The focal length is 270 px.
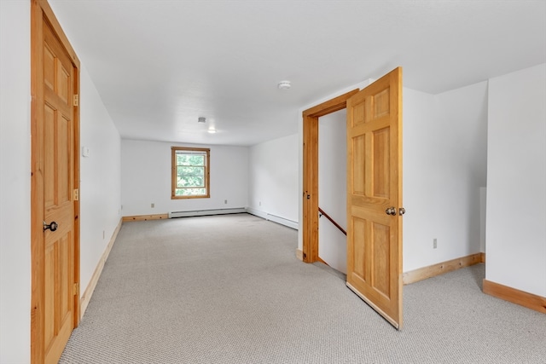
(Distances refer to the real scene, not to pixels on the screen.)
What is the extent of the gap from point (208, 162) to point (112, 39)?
6111 millimetres

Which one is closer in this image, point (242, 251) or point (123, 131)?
point (242, 251)

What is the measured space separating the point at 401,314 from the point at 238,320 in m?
1.26

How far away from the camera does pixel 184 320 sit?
2172 millimetres

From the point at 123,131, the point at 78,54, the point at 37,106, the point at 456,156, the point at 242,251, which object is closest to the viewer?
the point at 37,106

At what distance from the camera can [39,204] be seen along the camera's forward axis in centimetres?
130

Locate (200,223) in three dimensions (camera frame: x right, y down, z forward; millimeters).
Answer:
(-1792, 1039, 6621)

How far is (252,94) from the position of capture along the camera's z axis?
312 centimetres

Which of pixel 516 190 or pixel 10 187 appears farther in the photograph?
pixel 516 190

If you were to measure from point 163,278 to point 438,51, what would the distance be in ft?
11.3

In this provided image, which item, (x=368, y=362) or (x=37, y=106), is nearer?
(x=37, y=106)

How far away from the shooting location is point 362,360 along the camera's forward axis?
5.56 feet

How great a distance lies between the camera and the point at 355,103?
2621mm

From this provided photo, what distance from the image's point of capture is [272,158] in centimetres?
699

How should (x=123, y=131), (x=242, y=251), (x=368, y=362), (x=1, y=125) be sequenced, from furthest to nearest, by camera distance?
(x=123, y=131) > (x=242, y=251) > (x=368, y=362) > (x=1, y=125)

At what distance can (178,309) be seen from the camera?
7.66 feet

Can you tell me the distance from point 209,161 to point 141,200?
2.14 metres

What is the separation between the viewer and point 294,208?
6039 millimetres

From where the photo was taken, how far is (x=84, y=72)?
7.66ft

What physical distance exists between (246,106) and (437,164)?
98.0 inches

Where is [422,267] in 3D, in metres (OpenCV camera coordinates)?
(1.70, 0.97, 3.03)

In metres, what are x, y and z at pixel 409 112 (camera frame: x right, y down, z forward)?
(1.46, -0.75, 2.87)

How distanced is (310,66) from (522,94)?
1.96 m
